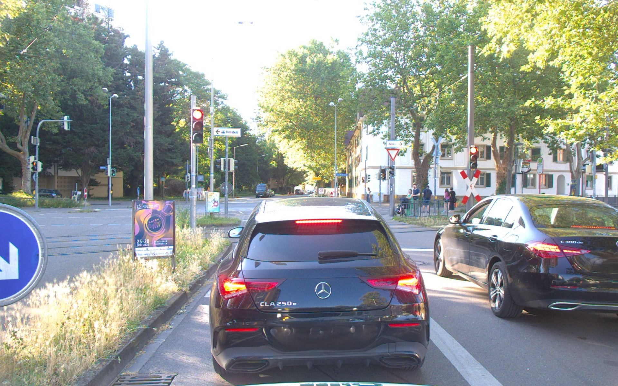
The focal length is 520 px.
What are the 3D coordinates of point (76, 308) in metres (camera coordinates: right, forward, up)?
(-2.47, 5.40, -1.18)

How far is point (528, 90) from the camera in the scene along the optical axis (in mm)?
34979

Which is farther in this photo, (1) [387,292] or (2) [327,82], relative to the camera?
(2) [327,82]

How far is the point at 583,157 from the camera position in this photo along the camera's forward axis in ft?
208

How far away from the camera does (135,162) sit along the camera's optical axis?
56.2 meters

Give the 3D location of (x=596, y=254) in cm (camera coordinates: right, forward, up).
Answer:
(287, 528, -63)

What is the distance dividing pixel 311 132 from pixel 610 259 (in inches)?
2288

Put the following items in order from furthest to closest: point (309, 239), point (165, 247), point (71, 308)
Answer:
point (165, 247) > point (71, 308) > point (309, 239)

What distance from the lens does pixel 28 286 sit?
353 cm

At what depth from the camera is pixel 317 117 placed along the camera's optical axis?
6406 cm

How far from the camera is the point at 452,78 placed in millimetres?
35241

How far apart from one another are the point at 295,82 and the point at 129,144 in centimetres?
2008

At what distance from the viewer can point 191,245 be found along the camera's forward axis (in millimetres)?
11154

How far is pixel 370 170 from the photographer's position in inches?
2317

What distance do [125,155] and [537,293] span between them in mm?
53633

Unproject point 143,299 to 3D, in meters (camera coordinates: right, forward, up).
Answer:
(-1.94, 5.90, -1.19)

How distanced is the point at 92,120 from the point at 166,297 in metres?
51.8

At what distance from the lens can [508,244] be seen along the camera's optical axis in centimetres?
629

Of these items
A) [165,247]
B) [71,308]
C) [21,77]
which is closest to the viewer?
[71,308]

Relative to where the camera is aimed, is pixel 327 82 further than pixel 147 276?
Yes

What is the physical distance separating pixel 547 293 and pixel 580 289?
0.33m

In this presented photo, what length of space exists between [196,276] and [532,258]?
5235mm

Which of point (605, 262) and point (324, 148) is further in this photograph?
point (324, 148)
